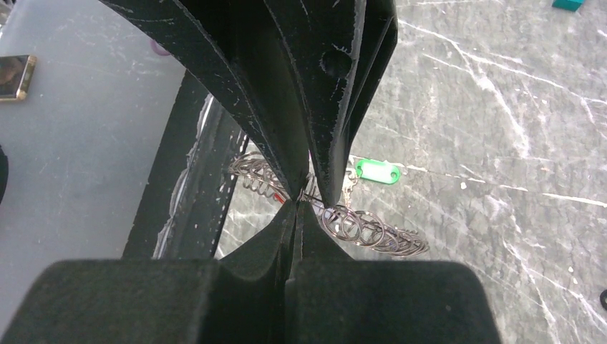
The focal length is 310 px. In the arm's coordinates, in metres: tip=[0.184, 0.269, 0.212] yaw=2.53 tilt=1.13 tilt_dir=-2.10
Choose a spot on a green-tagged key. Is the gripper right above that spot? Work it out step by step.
Green-tagged key: pixel (376, 171)
Where the gripper would land: (339, 233)
Offset right in the picture ≈ 0.043 m
Offset up in the picture ≈ 0.067 m
Picture right, in the arm's axes = (cos(yaw), sin(yaw)) = (cos(2.53), sin(2.53)) = (-0.819, 0.574)
Picture up, in the arm's axes = (-sin(yaw), cos(yaw)) = (-0.574, -0.819)
Move = offset right * picture right + offset up * picture up = 0.043 * (-0.819, 0.574) + 0.067 * (-0.574, -0.819) = (-0.074, -0.030) m
New position = tip + move = (0.184, 0.269) + (-0.074, -0.030) = (0.110, 0.239) m
Length of the move = sqrt((-0.074)^2 + (-0.030)^2) = 0.080 m
Lined up (within 0.02 m)? 0.080 >= 0.02, so no
